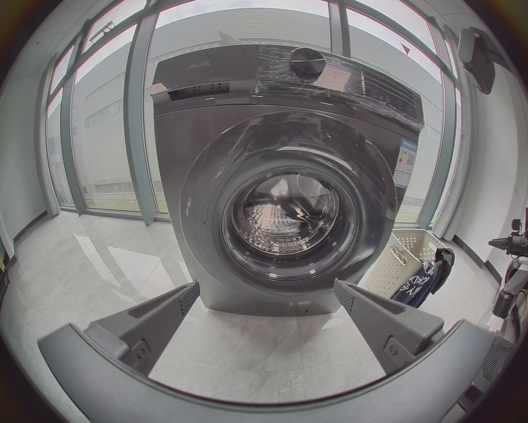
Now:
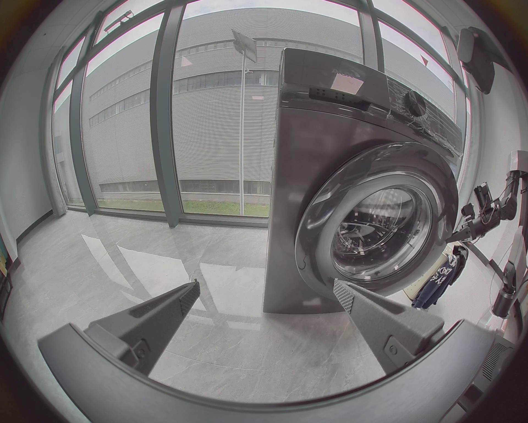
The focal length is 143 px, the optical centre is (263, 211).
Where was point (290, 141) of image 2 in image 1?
[162, 144]
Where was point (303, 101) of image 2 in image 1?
[166, 106]
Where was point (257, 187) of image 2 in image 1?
hidden
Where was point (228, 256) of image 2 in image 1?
hidden
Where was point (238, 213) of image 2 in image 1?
hidden
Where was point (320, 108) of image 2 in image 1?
[179, 107]
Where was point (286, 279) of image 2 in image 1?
[205, 275]
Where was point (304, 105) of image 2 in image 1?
[167, 109]
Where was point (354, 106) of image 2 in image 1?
[212, 93]
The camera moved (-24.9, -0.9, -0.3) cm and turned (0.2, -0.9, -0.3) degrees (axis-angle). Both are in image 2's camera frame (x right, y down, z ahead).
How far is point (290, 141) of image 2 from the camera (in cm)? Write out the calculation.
Same point in image 1: (162, 144)
Lens distortion: too large to triangulate
Depth by eye ≈ 24.4 cm
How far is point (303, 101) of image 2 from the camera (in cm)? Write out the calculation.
Same point in image 1: (166, 106)
Lens distortion: too large to triangulate
Depth by eye ≈ 20.7 cm
